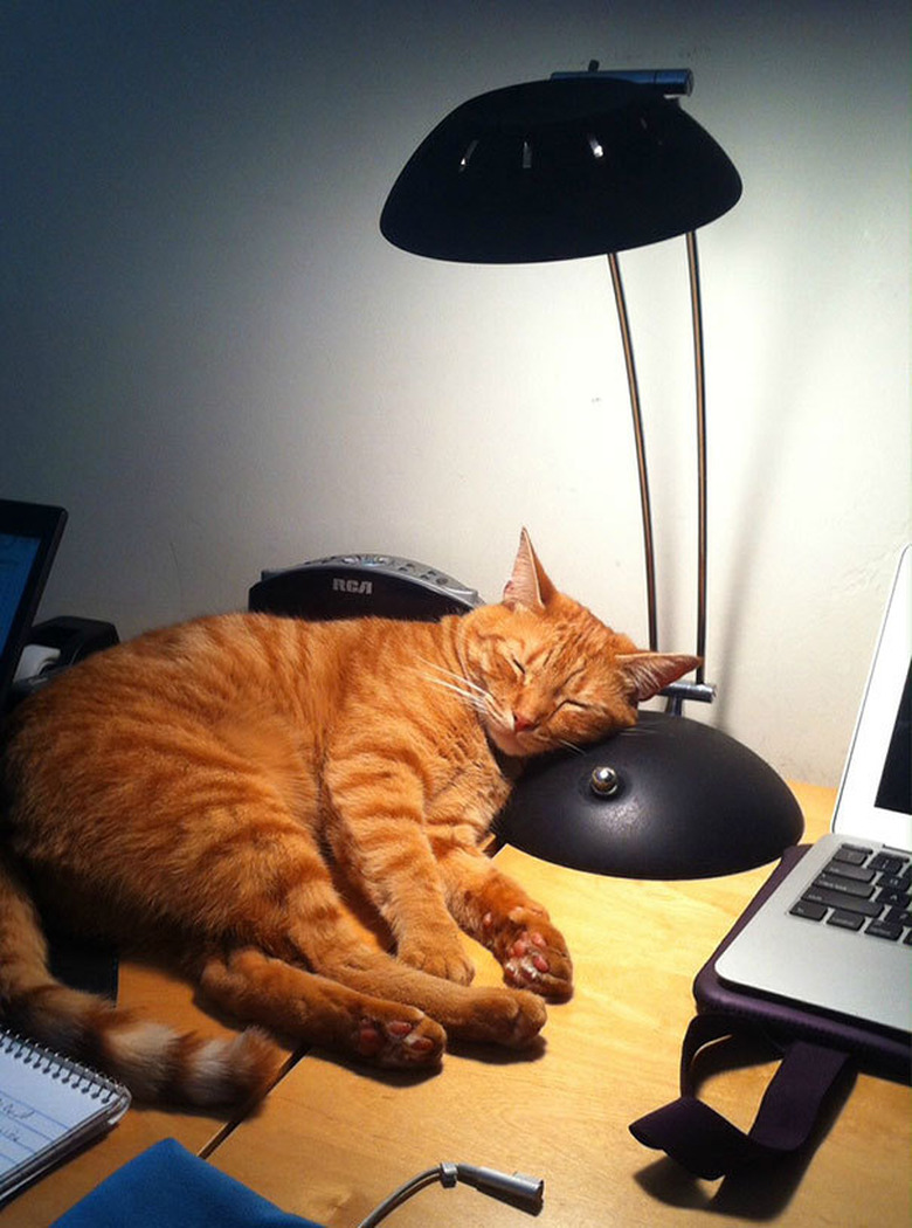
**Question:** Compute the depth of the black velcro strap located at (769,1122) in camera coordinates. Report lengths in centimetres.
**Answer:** 70.0 centimetres

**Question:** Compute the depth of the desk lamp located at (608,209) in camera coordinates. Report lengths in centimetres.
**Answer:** 83.7 centimetres

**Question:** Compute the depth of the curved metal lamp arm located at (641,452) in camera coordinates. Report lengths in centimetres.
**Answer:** 96.8 centimetres

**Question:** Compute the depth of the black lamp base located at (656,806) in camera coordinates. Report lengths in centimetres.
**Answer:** 91.5 centimetres

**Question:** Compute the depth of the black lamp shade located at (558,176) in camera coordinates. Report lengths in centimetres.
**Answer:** 83.1 centimetres

